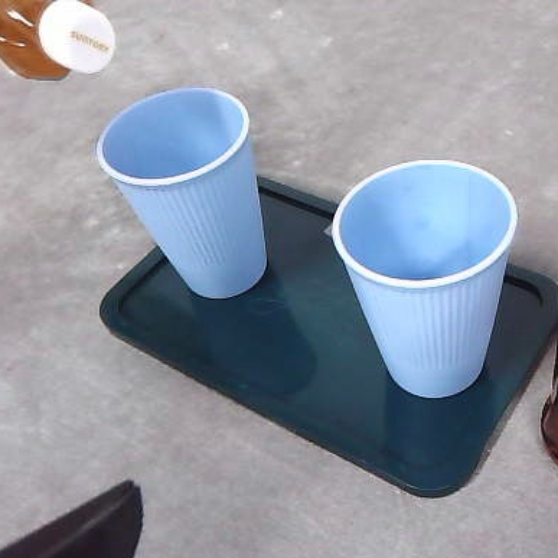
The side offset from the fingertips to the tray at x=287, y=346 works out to 5 cm to the left.
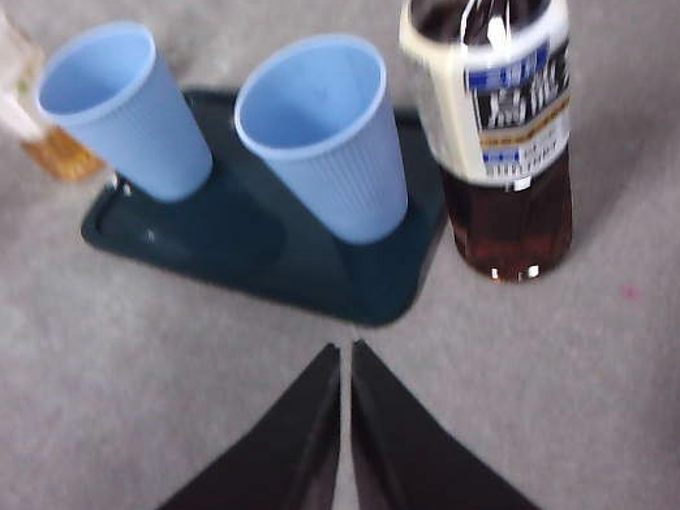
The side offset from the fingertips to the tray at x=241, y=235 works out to 7 cm to the left.
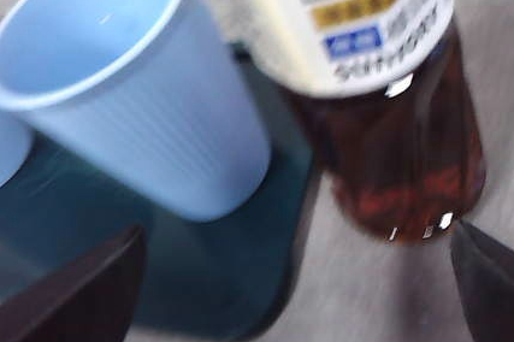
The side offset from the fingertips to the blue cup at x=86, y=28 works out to 9 cm to the left.
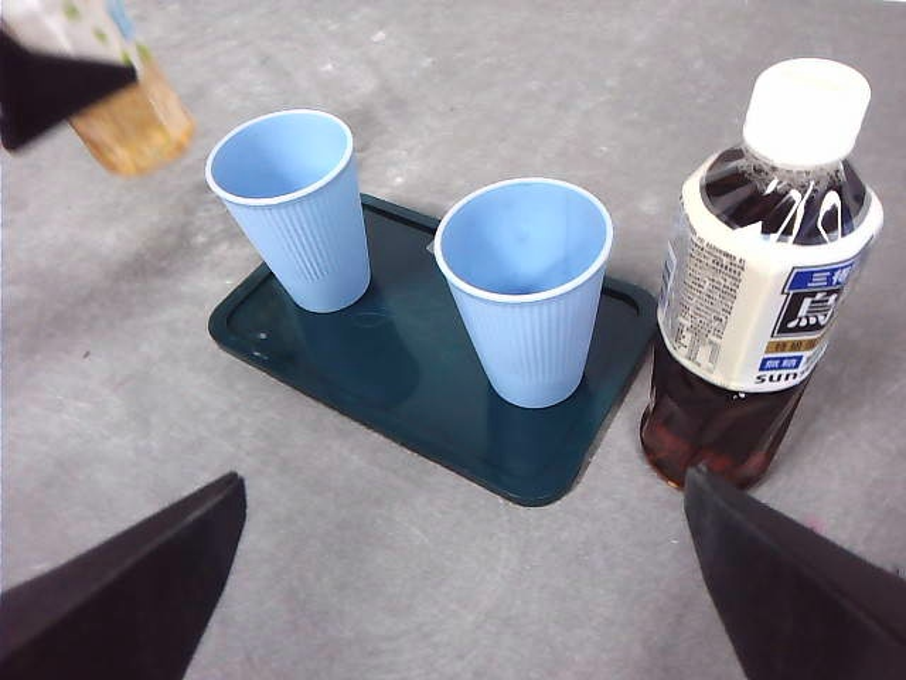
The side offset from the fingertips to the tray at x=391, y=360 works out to 5 cm to the left.
